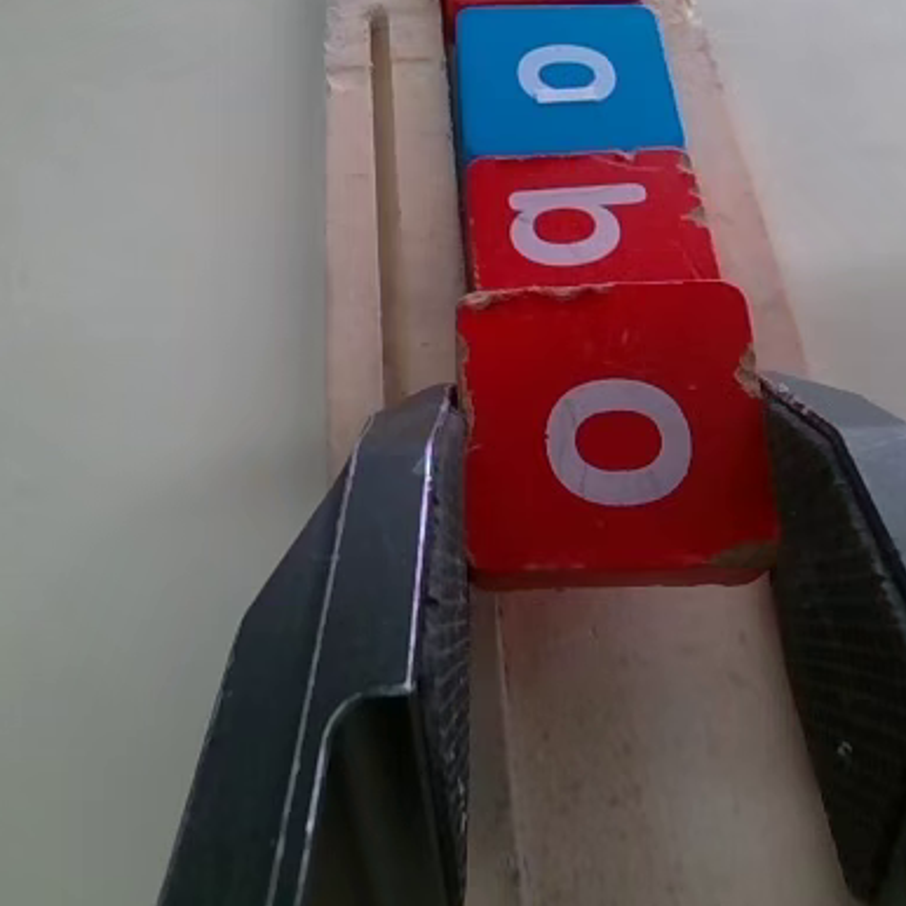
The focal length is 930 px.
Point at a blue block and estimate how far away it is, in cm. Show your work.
Location: (571, 109)
Opposite edges: (456, 86), (667, 71)
Span in the image = sqrt((667 - 456)^2 + (86 - 71)^2) = 212 px
True span: about 3.1 cm
Distance = focal length * true span / span in the image = 930 * 3.1 / 212 = 13.6 cm
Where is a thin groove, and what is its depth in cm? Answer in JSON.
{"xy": [383, 92], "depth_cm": 14.0}
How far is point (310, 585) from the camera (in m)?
0.065
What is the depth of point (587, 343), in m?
0.098
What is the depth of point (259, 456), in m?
0.113
